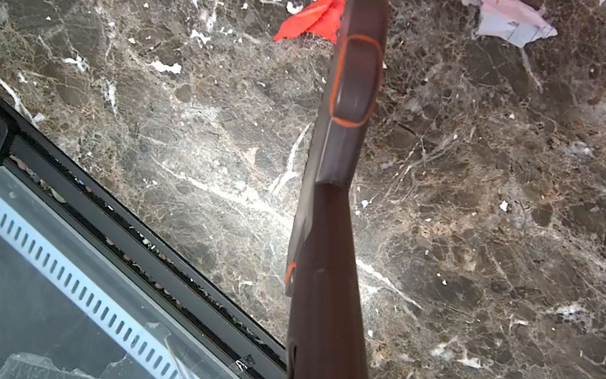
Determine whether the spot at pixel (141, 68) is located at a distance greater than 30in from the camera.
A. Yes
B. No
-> B
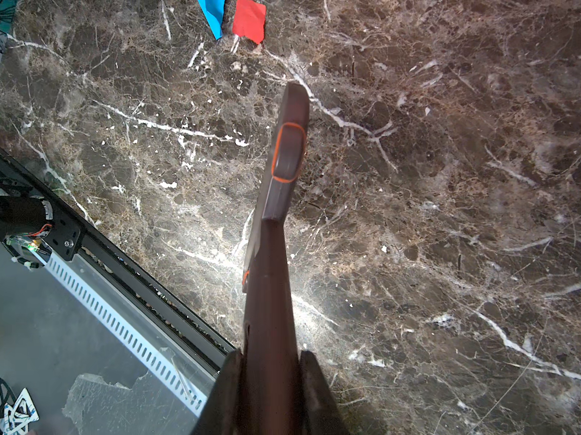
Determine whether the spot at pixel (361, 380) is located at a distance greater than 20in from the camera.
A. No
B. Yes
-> A
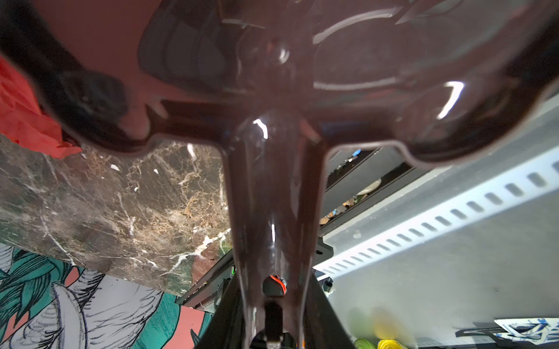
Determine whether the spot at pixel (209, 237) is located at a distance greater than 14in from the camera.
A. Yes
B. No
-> B
